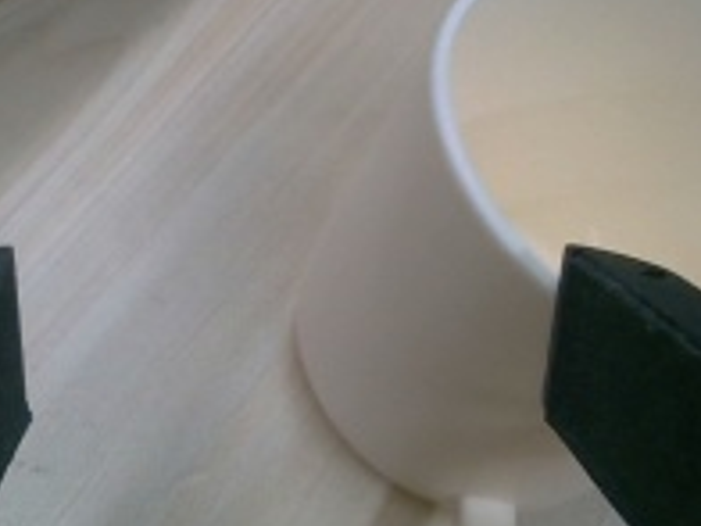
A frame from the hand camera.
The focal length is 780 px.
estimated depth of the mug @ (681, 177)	7.0 inches
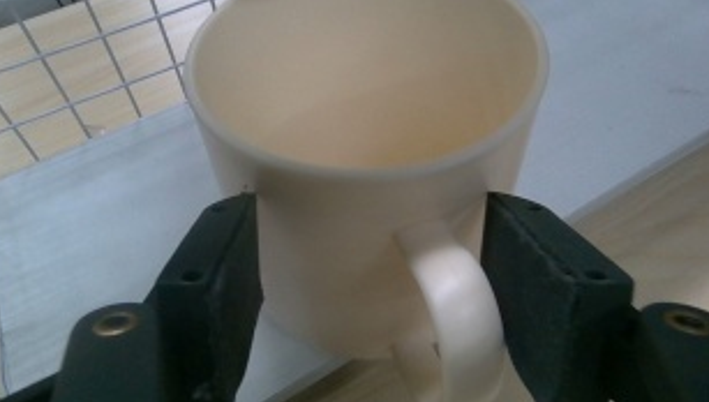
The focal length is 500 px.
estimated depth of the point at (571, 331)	2.9 inches
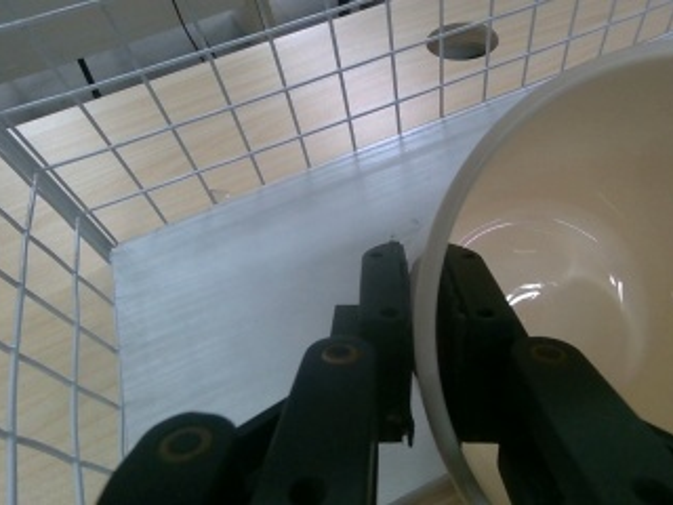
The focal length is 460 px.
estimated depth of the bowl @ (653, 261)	5.8 inches
